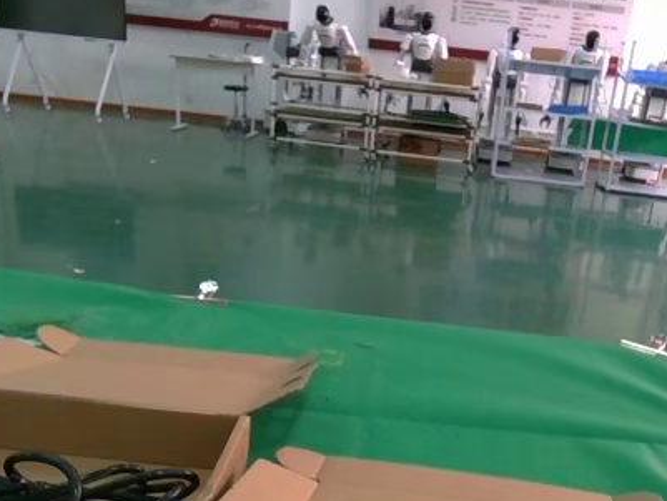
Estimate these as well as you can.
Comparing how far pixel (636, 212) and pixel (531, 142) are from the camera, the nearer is pixel (636, 212).
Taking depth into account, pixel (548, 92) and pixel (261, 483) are 5.95 m apart.
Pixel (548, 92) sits 5.82 m from the camera.
